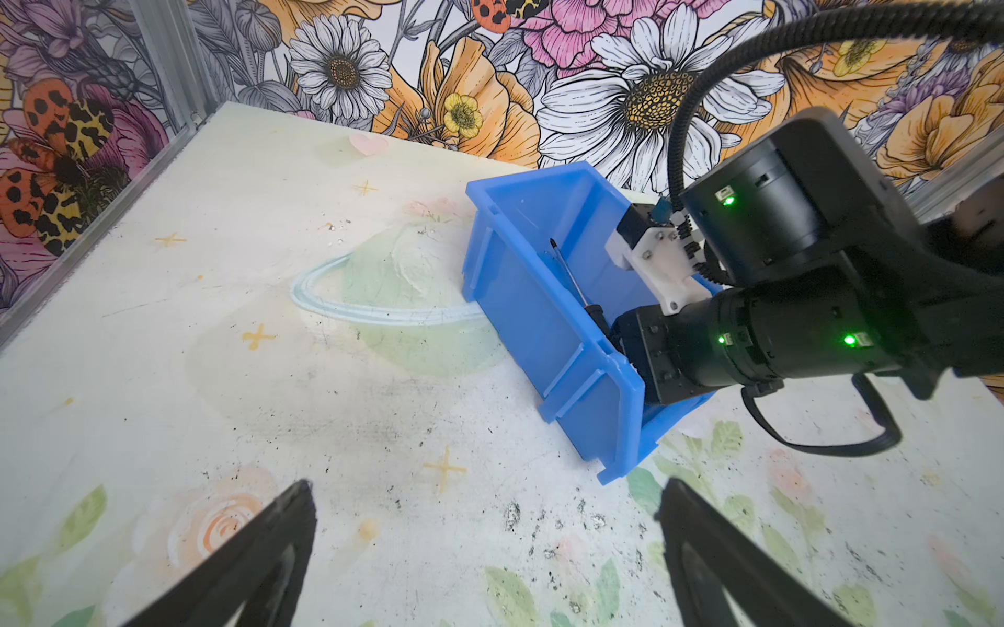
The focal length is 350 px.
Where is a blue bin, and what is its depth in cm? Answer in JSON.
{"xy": [562, 203], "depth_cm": 39.2}
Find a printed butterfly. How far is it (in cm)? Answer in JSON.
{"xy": [497, 24], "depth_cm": 44.4}
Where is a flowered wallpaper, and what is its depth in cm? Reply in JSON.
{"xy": [85, 127], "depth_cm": 35.3}
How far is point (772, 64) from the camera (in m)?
0.47
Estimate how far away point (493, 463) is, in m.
0.28
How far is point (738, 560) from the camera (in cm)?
6.9
